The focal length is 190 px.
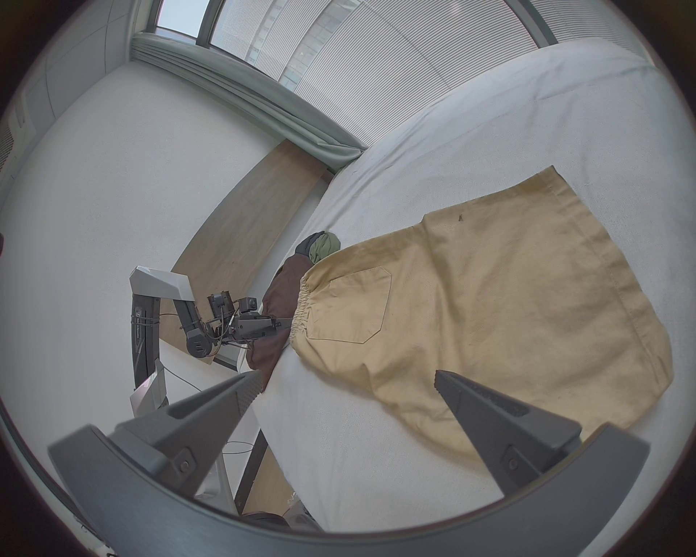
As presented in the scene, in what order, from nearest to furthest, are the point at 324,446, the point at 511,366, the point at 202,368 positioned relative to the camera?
the point at 511,366 → the point at 324,446 → the point at 202,368

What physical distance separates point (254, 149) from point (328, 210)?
2.688 feet

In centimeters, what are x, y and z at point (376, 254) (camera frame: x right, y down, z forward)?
(4.7, -4.0, 29.6)

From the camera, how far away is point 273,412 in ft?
1.114

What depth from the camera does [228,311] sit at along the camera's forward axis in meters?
0.354

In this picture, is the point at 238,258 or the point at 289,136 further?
the point at 289,136

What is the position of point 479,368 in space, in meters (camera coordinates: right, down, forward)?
(0.115, 0.077, 0.132)

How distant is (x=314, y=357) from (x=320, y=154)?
130.1 cm

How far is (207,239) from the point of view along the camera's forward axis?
0.823 metres

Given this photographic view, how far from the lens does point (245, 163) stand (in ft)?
3.309

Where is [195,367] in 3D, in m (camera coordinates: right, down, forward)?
(-0.751, 0.437, 0.722)

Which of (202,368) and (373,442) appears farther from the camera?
(202,368)

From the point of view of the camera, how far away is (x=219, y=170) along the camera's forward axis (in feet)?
2.982

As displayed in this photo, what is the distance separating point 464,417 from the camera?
0.203 ft

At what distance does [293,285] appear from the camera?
52.9 cm

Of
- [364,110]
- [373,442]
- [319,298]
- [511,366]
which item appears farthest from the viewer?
[364,110]

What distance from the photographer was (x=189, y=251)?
0.765 metres

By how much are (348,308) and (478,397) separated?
24.4cm

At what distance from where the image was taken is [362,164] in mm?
884

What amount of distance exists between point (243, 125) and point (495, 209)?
161.1 centimetres

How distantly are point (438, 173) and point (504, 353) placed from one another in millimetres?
349

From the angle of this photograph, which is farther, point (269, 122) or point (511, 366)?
point (269, 122)

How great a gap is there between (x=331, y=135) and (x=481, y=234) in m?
1.278
